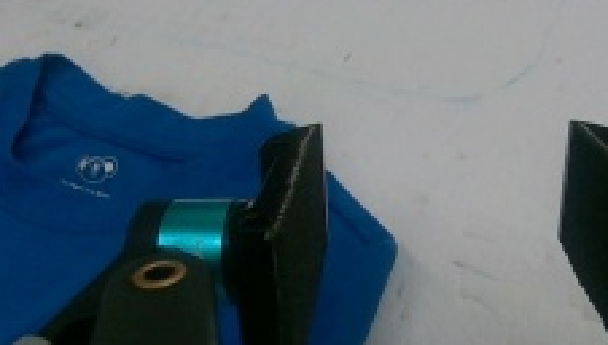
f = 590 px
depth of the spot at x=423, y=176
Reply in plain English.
Somewhere near 7.8 inches.
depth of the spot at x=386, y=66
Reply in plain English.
Somewhere near 9.5 inches.
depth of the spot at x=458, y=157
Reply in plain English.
Somewhere near 7.8 inches.
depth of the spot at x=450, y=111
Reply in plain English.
Somewhere near 8.4 inches.
